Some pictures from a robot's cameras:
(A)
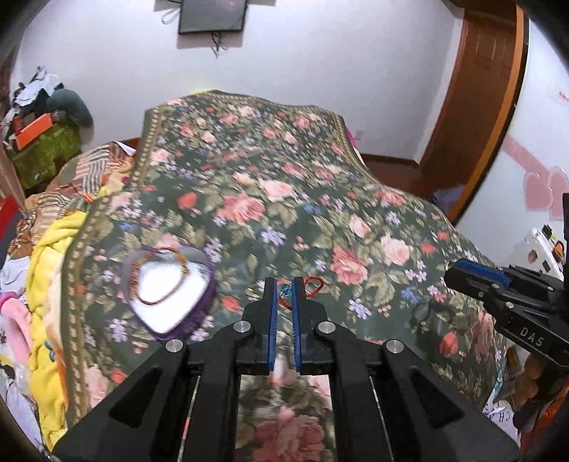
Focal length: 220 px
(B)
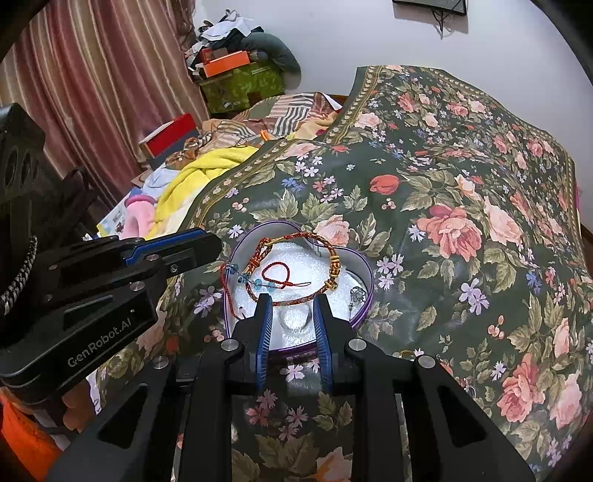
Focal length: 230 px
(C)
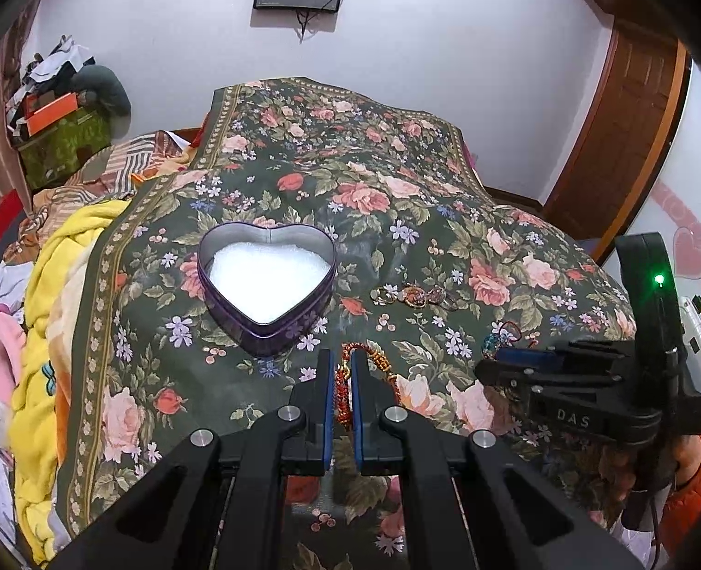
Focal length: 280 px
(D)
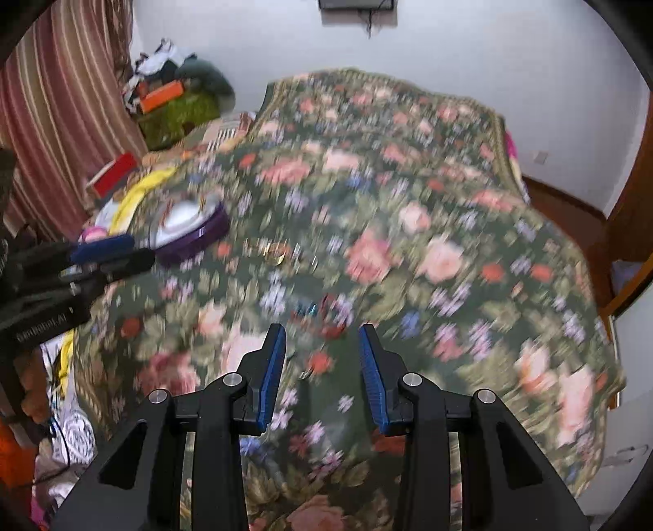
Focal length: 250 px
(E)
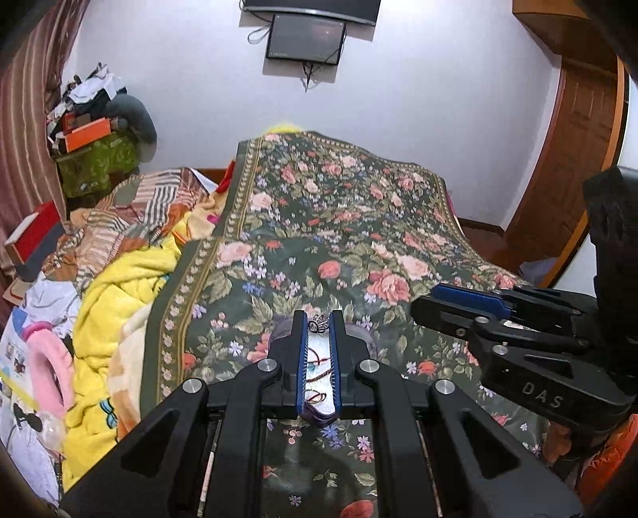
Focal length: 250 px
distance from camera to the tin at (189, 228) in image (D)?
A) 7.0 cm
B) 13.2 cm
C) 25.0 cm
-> C) 25.0 cm
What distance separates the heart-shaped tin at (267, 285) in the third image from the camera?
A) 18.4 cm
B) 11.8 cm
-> A) 18.4 cm
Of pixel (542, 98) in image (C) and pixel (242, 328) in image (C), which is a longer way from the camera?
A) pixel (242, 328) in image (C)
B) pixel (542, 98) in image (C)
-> B) pixel (542, 98) in image (C)
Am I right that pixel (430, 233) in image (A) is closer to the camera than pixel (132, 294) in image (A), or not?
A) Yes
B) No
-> B) No
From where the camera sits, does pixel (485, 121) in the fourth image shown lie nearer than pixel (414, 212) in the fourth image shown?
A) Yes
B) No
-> B) No
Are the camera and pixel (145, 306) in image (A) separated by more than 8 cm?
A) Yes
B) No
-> A) Yes
